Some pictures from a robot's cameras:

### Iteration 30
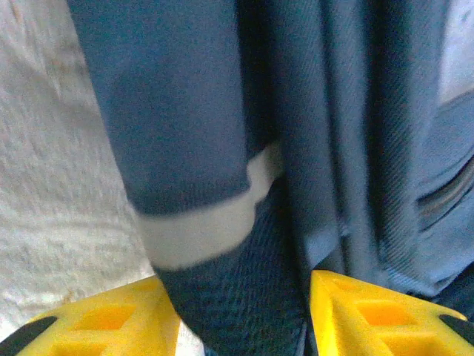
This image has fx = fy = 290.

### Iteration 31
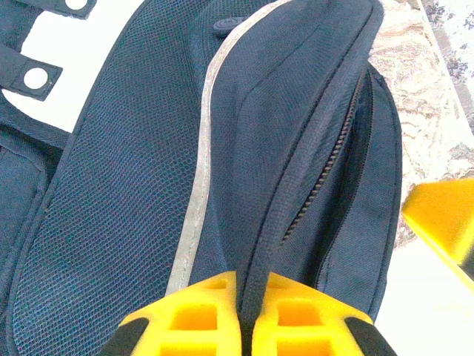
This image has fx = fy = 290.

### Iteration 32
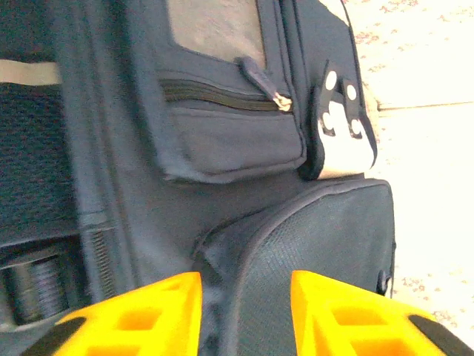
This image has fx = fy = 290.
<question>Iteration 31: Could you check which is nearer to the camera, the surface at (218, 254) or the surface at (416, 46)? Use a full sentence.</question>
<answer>Between the surface at (218, 254) and the surface at (416, 46), the one closer to the camera is the surface at (218, 254).</answer>
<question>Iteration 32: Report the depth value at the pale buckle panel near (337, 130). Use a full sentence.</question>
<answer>The depth of the pale buckle panel near (337, 130) is 9.6 inches.</answer>
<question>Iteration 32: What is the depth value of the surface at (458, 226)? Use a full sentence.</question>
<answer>The camera is separated from the surface at (458, 226) by 24.6 inches.</answer>
